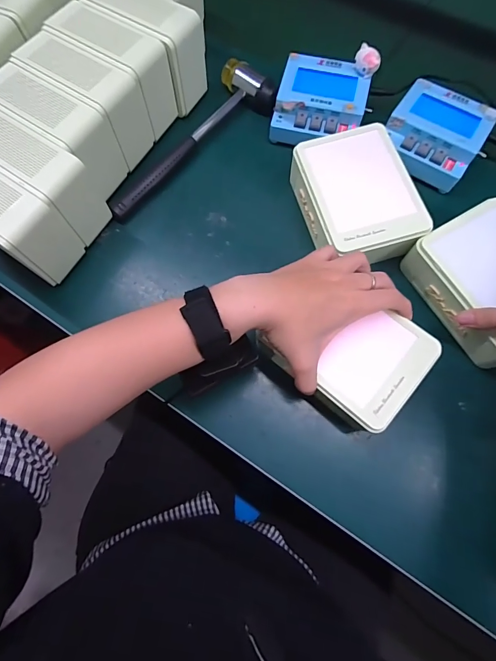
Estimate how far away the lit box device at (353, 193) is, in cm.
40.5
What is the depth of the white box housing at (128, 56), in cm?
44.4
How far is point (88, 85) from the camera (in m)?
0.403
